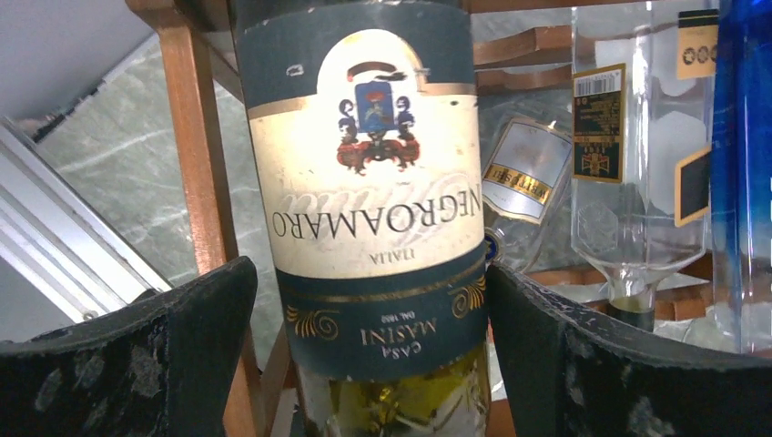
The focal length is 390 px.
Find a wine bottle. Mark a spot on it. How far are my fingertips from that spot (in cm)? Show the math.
Where the fingertips would meet: at (368, 267), depth ≈ 14.9 cm
Wine bottle: at (358, 70), depth ≈ 9.5 cm
Forward = object depth − fingertip depth = 9.5 − 14.9 = -5.4 cm
Right of the fingertips ≈ 0.0 cm
Down from the fingertips ≈ -5.4 cm
Straight-line distance = √(forward² + right² + down²) = √((-5.4)² + 0.0² + (-5.4)²) = 7.6 cm
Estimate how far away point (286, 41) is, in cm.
9.7
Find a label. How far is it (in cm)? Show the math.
Location: (599, 96)
Opposite edges: (599, 68), (599, 181)
Size in the image = 181 − 68 = 113 px
Actual size ≈ 7.1 cm
Distance = focal length × actual size / size in the image = 390 × 7.1 / 113 = 24.5 cm
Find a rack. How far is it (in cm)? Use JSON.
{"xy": [188, 22], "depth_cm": 14.1}
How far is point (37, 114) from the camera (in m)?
0.372
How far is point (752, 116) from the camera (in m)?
0.252
